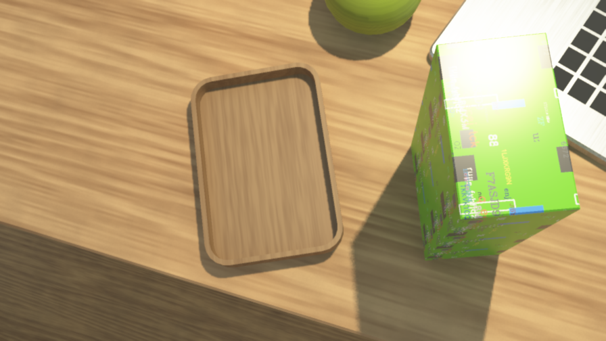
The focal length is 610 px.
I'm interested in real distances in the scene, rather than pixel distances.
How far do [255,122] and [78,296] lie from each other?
3.314 ft

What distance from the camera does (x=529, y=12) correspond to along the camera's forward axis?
0.488 metres

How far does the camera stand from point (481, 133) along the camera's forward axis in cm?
29.6

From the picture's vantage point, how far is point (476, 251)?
0.422m

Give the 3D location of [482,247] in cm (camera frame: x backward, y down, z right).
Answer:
(-40.5, 5.2, 12.0)

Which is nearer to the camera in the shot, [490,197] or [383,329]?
[490,197]

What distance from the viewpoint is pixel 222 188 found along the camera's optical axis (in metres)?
0.485

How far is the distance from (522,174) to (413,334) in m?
0.197

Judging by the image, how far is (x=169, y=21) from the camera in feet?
1.743

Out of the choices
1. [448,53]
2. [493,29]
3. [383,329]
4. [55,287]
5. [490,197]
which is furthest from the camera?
[55,287]

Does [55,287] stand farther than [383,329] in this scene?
Yes

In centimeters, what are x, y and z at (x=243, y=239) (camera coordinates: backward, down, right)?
(-47.3, 5.4, -4.6)

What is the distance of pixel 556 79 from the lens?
1.542ft

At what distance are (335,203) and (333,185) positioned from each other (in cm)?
1.4

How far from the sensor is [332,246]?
0.450 metres

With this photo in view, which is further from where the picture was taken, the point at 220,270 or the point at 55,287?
the point at 55,287

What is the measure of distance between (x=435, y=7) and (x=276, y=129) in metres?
0.170

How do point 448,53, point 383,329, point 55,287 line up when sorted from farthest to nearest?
point 55,287
point 383,329
point 448,53

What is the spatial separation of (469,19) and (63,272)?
3.769ft

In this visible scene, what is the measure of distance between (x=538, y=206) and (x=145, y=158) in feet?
1.066

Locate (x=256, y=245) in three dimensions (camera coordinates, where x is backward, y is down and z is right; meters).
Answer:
(-0.470, 0.059, -0.036)

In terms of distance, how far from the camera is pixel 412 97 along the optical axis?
49.2cm

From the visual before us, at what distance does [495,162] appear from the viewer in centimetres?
29.2
